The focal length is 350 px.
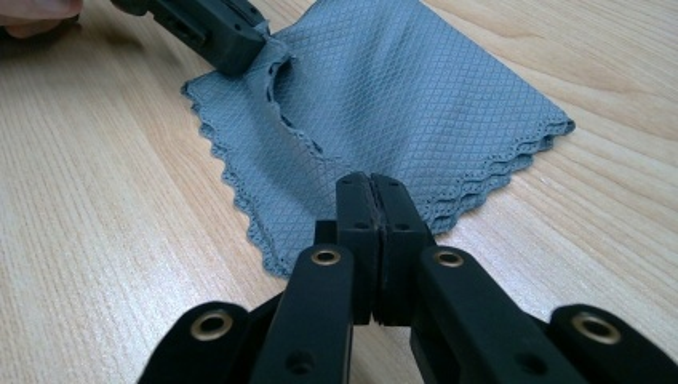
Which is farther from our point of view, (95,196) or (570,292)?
(95,196)

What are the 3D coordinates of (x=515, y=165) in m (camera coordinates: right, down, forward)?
(0.059, -0.009, 0.116)

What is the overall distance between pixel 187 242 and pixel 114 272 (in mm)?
25

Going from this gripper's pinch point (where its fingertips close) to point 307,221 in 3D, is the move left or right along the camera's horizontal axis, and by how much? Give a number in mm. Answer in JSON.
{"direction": "left", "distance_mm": 18}

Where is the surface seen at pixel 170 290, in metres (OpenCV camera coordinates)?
(-0.054, 0.032, 0.111)

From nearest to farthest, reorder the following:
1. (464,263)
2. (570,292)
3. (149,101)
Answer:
(464,263)
(570,292)
(149,101)

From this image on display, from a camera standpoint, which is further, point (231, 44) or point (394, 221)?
point (231, 44)

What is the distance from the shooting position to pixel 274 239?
0.112m

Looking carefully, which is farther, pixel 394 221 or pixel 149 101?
pixel 149 101

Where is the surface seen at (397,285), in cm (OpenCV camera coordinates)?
(1.3, 2.0, 7.5)

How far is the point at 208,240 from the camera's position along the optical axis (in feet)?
0.392

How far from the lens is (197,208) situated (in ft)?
0.415

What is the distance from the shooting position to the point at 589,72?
0.502 feet

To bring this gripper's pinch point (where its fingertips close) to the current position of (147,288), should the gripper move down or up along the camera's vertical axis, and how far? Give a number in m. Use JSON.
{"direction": "down", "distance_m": 0.025}

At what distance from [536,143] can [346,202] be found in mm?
77

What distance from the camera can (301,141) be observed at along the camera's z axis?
11.8 centimetres

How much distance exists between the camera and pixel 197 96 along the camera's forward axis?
151mm

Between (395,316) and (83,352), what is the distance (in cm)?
9.4

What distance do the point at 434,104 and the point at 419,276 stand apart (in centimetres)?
7.4

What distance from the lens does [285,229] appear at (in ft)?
0.341

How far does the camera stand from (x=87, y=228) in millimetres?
125

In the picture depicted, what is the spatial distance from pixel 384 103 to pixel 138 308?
109 millimetres

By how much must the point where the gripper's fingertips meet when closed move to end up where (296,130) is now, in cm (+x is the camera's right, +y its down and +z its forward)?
(-2.4, -2.8, 1.1)

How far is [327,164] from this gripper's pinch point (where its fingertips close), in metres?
0.020

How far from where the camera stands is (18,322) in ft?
0.355

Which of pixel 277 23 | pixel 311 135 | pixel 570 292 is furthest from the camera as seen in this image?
pixel 277 23

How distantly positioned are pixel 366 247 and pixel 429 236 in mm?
14
